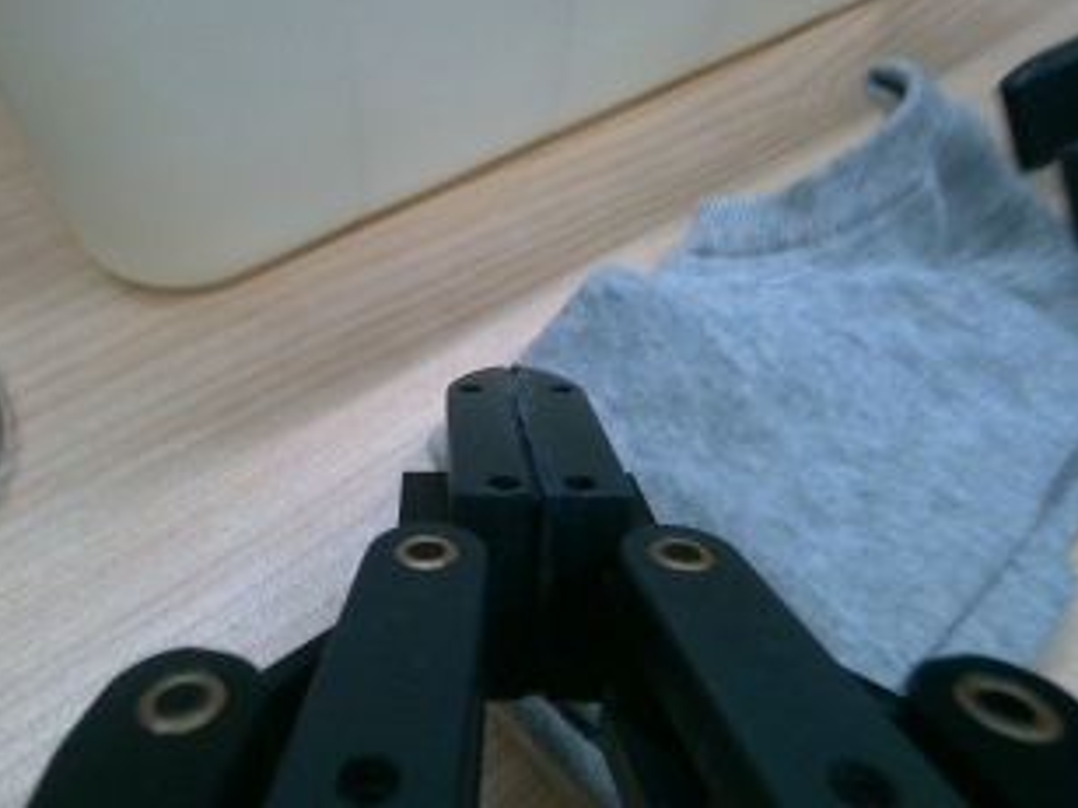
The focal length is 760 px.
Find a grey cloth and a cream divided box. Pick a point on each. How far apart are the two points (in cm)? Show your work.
Grey cloth: at (862, 379), depth ≈ 11.9 cm
Cream divided box: at (246, 103), depth ≈ 13.5 cm
Offset in the image plane ≈ 11.2 cm
Depth offset = 13.5 - 11.9 = 1.6 cm
Total distance = sqrt(offset in the image plane^2 + depth offset^2) = sqrt(11.2^2 + 1.6^2) = 11.3 cm
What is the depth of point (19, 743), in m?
0.11
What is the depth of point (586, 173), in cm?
19.2
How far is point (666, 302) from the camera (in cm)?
12.2
